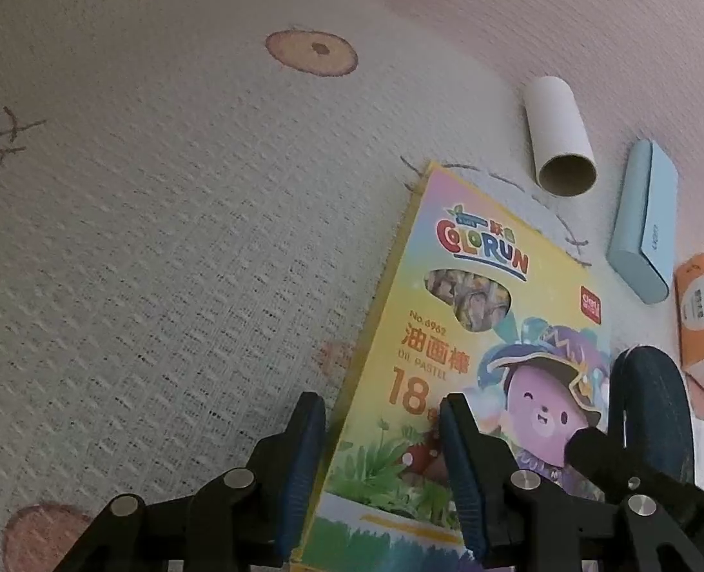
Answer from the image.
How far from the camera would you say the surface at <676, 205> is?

25cm, roughly.

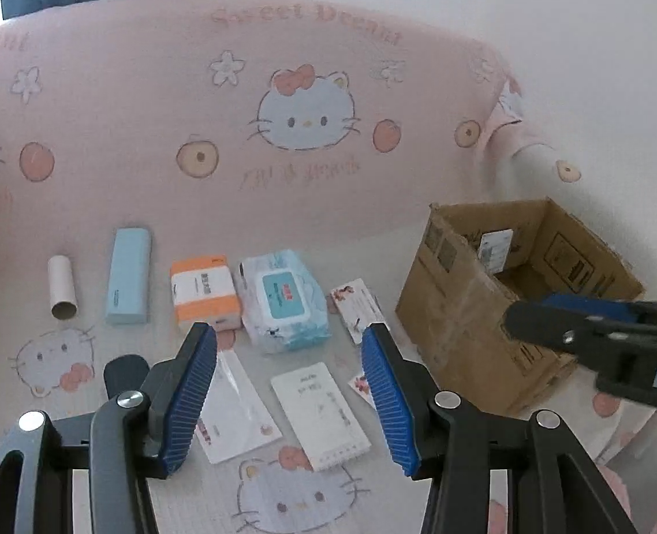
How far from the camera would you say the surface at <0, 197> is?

37cm, roughly.

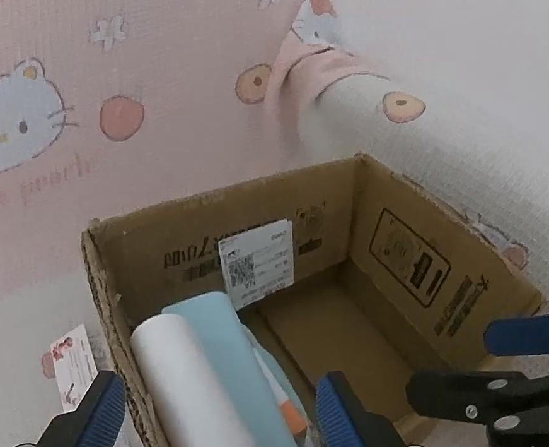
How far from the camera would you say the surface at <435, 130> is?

39cm, roughly.

